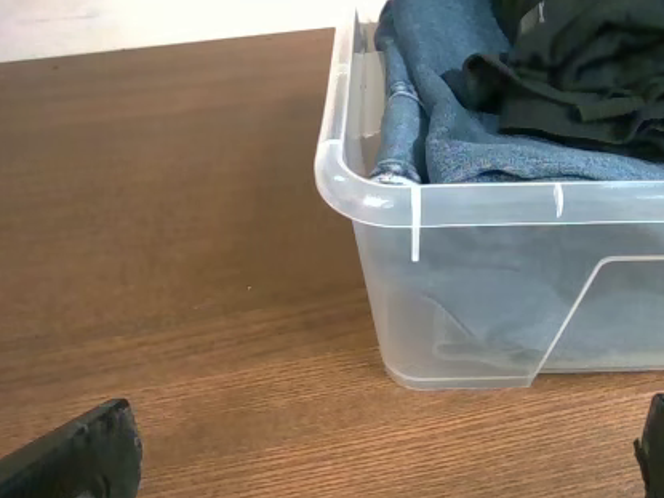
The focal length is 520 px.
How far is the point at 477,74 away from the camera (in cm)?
22.5

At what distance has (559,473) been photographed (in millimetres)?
218

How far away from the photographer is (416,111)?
8.74 inches

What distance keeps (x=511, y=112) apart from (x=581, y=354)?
11.7 centimetres

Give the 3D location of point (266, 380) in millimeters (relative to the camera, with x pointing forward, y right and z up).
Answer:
(271, -32, -67)

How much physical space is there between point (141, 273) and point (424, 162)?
20.7 centimetres

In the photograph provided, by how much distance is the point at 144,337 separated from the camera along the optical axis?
29.9 centimetres

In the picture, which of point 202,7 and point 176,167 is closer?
point 176,167

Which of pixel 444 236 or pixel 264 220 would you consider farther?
pixel 264 220

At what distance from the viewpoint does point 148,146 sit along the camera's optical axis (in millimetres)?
438

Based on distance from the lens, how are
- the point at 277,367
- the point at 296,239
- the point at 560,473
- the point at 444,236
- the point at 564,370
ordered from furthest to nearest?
1. the point at 296,239
2. the point at 277,367
3. the point at 564,370
4. the point at 560,473
5. the point at 444,236

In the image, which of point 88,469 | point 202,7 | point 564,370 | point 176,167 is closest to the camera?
point 88,469

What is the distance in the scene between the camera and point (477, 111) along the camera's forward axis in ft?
0.751

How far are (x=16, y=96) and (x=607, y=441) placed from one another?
0.564m

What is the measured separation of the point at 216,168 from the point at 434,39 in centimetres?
20.8

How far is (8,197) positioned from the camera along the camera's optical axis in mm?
406

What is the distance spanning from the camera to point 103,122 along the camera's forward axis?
471 mm

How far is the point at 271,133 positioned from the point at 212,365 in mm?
220

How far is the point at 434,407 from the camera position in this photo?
24.8 cm

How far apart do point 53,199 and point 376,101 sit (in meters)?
0.270

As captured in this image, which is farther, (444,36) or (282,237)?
(282,237)

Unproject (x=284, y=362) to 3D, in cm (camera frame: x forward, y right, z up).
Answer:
(27.7, -2.4, -5.9)

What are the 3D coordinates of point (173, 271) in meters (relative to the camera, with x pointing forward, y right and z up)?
(0.334, -0.096, -0.014)
